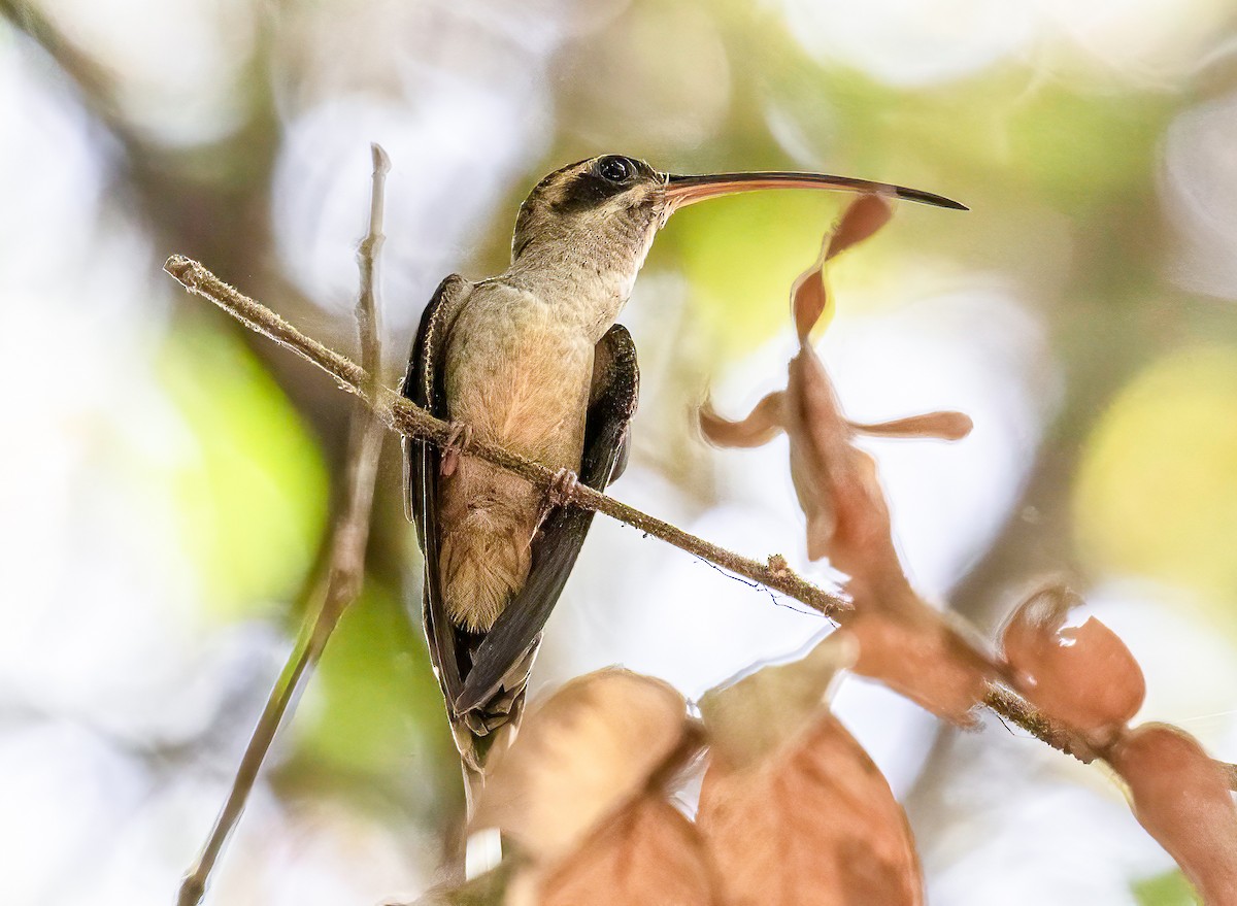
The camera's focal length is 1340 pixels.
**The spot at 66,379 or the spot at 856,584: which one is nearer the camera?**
Between the spot at 66,379 and the spot at 856,584, the one that comes first in depth is the spot at 856,584.

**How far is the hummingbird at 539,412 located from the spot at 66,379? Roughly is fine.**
The 3D distance between the hummingbird at 539,412 and the spot at 66,379 comes to 0.06 meters.

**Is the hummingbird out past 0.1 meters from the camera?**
yep

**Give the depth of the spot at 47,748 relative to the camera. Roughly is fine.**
Measured from the camera, the spot at 47,748 is 0.17 meters away.

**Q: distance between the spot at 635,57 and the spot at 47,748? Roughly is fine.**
The segment joining the spot at 635,57 and the spot at 47,748 has a length of 0.12 meters.

